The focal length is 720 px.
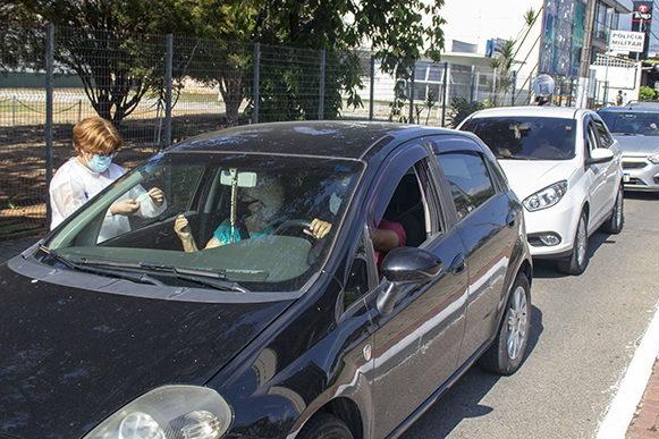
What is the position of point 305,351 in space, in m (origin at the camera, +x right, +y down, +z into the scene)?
(-0.09, 0.48, 2.65)

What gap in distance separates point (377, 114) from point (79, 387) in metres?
13.6

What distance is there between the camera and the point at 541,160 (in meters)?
8.28

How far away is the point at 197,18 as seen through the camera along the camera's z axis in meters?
17.8

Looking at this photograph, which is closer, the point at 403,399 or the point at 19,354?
the point at 19,354

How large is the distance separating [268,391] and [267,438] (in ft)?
0.51

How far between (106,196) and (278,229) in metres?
1.17

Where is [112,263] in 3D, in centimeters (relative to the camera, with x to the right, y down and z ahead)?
(-98, 20, 325)

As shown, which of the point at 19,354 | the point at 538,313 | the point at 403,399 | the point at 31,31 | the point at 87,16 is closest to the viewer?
the point at 19,354

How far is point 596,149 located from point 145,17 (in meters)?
12.8

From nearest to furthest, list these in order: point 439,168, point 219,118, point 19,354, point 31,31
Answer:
point 19,354 < point 439,168 < point 31,31 < point 219,118

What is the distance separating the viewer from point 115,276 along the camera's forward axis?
3.14 m

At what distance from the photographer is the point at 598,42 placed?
62.8m

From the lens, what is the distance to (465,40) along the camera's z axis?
1826 inches

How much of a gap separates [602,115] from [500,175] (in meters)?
11.9

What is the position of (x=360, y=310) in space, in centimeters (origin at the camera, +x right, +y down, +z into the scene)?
(13, 38, 301)

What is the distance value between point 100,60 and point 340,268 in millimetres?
6567

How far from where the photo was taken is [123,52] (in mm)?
8787

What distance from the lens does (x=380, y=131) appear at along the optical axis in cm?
399

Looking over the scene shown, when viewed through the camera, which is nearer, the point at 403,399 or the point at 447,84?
the point at 403,399

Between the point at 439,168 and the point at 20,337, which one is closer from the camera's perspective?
the point at 20,337

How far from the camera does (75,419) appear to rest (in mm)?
2262

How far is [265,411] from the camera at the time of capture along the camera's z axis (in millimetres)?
2396
